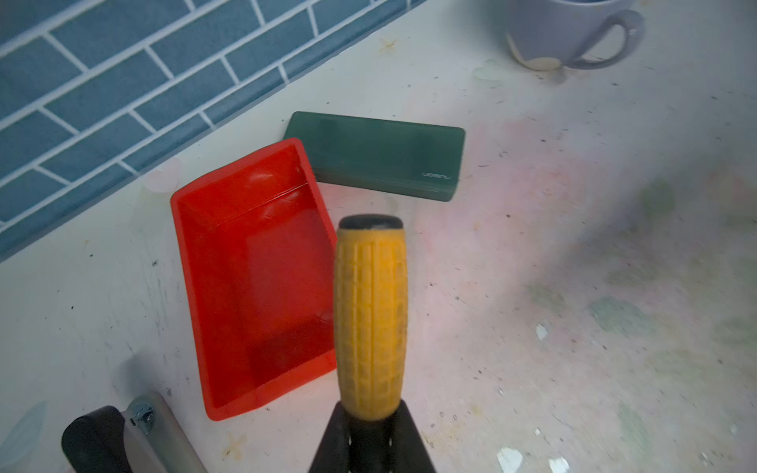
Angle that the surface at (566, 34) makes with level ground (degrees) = 83
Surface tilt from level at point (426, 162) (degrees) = 2
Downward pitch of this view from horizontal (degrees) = 68
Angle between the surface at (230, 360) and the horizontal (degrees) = 90
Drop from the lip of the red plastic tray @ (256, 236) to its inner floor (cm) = 6.0
